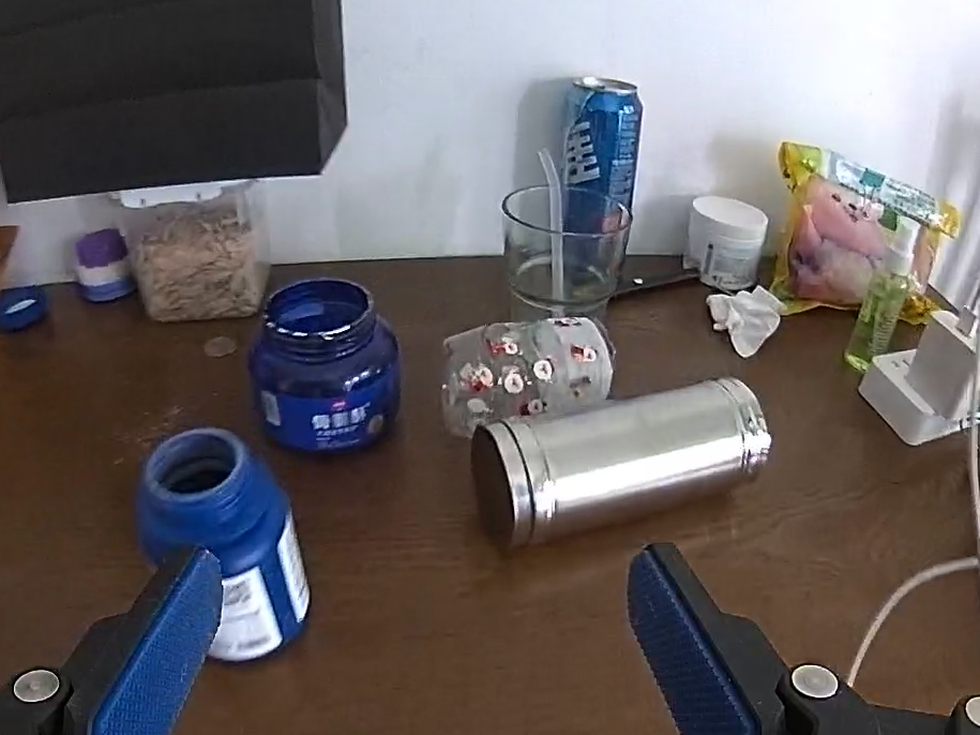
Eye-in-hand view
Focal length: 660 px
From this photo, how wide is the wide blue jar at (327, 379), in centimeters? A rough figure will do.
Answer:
Approx. 8 centimetres
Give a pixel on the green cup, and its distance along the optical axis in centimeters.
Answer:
Not found
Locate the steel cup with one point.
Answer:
(619, 461)
